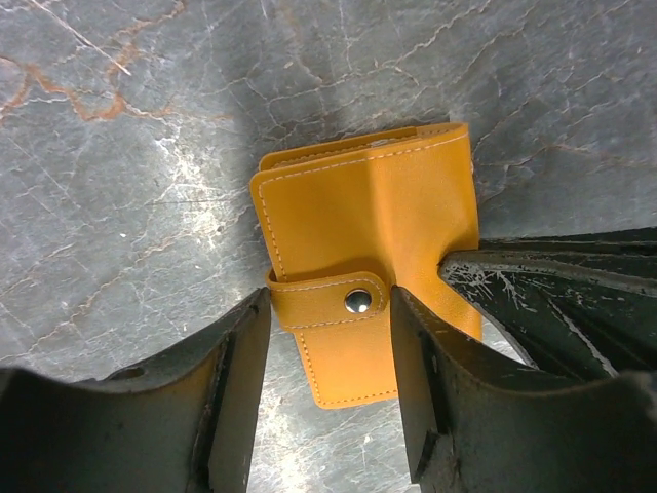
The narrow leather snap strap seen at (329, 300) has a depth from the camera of 5.7 inches.
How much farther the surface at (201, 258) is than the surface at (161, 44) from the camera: 1.1 inches.
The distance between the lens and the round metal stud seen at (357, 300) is 5.7 inches.
